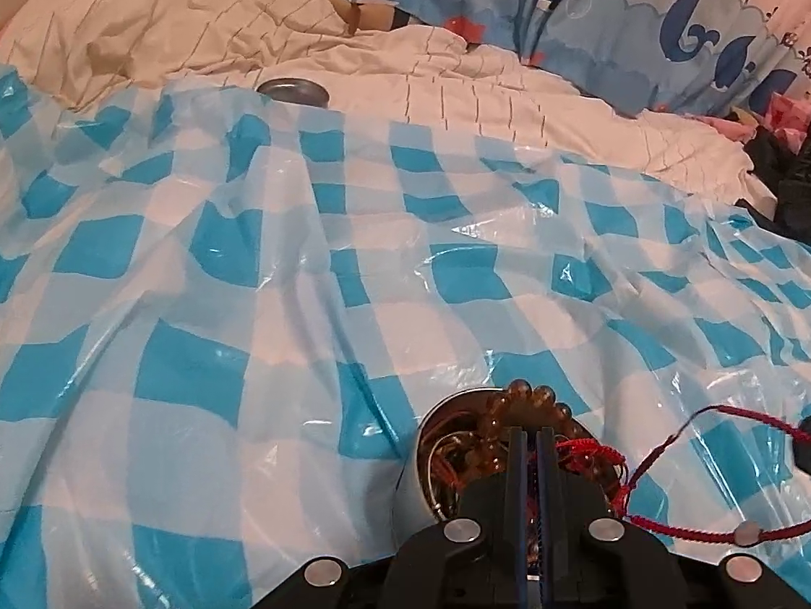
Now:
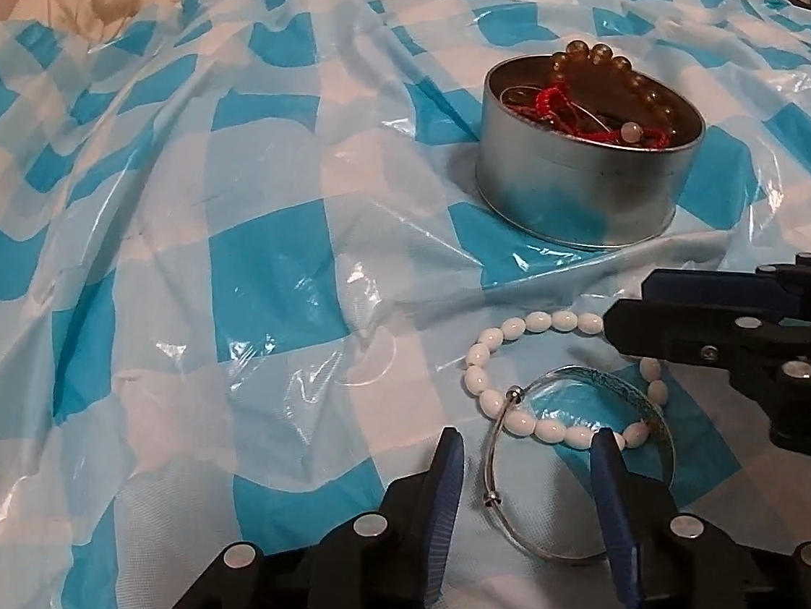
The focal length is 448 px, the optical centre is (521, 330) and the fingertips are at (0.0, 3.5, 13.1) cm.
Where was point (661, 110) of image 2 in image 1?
[589, 470]
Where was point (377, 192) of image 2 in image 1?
[292, 542]
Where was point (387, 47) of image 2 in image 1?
[327, 303]
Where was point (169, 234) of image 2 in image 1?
[92, 497]
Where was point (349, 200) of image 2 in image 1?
[266, 552]
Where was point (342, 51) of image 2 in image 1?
[283, 281]
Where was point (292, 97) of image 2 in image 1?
[222, 348]
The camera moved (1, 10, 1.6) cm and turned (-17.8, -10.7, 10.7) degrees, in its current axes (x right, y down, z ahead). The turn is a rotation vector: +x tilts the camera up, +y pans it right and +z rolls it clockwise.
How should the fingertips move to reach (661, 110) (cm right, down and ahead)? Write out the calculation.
In image 1: (589, 470)
Lens distortion: too large to triangulate
Depth by eye ≈ 19.4 cm
Right of the camera ≈ 6.9 cm
Down from the camera ≈ -10.8 cm
From the fingertips = (right, down, depth) - fingertips = (6.9, -10.8, 19.4) - (0.0, 3.5, 13.1) = (6.9, -14.3, 6.3) cm
Would the fingertips close on that exact spot? no
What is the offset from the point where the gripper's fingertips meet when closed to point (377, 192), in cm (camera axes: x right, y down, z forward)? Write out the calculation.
In image 1: (292, 542)
Lens distortion: too large to triangulate
Depth by eye ≈ 16.8 cm
Right of the camera ≈ -5.8 cm
Down from the camera ≈ -5.6 cm
From the fingertips = (right, down, depth) - fingertips = (-5.8, -5.6, 16.8) - (0.0, 3.5, 13.1) = (-5.8, -9.1, 3.7) cm
Would the fingertips close on that exact spot? no
